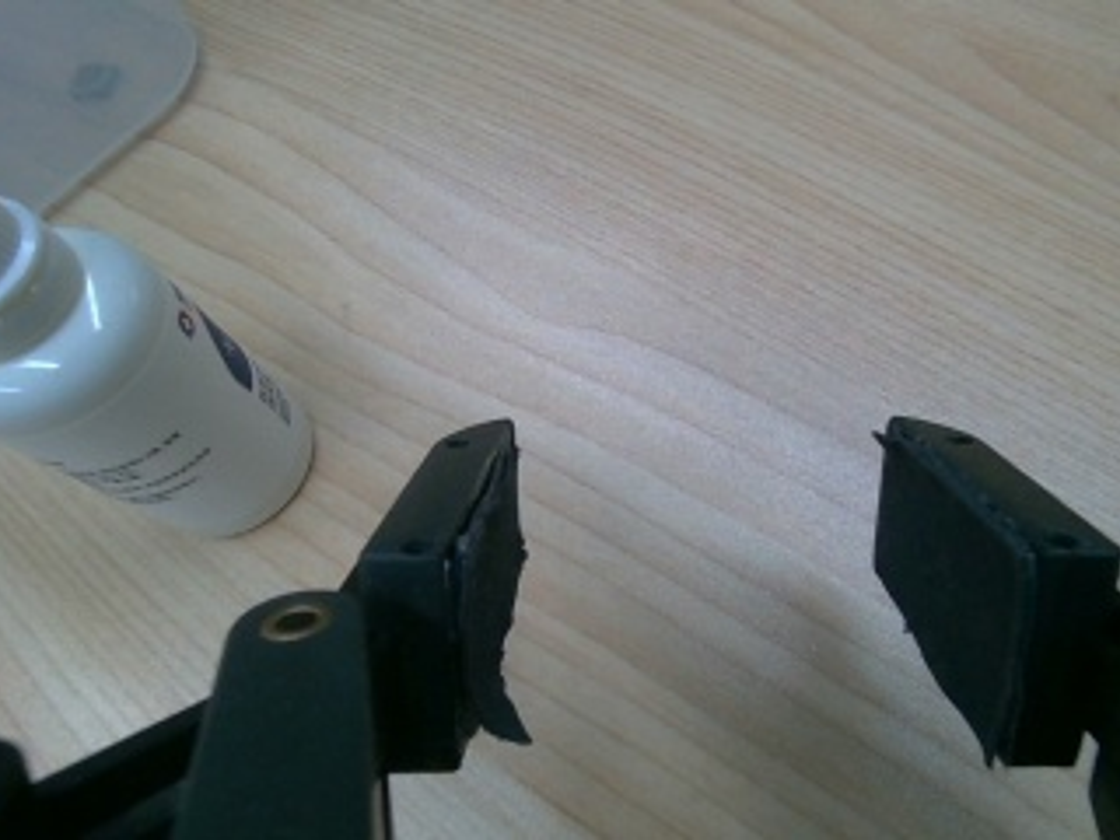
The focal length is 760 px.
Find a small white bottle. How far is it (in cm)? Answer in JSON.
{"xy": [78, 362], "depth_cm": 9.5}
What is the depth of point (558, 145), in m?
0.17
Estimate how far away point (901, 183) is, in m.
0.16
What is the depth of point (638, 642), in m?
0.12
